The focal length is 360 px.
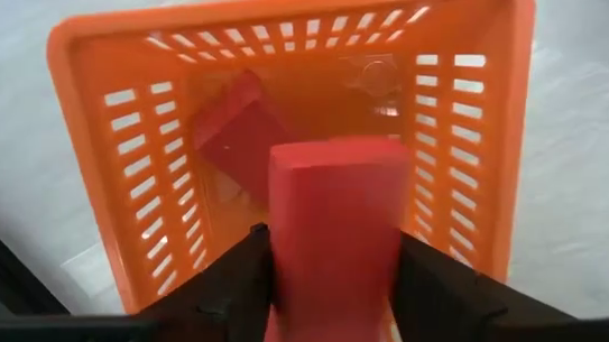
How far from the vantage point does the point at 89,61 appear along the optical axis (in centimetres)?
8.9

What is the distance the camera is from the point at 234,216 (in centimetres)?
16.0

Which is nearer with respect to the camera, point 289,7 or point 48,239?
point 289,7

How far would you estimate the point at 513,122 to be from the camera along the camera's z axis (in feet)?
0.30

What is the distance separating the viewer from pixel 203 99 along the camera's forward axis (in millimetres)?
145

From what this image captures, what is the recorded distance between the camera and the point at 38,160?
156 mm

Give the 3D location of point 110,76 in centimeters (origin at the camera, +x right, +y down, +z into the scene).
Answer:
(-5.3, -2.6, 9.8)

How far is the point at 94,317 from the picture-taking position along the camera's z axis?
0.04m

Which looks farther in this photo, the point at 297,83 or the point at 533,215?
the point at 533,215

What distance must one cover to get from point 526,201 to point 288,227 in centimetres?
13.4

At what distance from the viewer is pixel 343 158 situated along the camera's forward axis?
0.246 feet

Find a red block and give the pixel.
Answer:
[338,231]

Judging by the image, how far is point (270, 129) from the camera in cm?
13.0

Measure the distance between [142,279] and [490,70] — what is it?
0.382ft

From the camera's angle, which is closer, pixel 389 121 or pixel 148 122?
pixel 148 122

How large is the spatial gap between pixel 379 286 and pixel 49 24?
0.15 m

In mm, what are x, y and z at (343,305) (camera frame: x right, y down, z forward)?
(9, 32, 86)
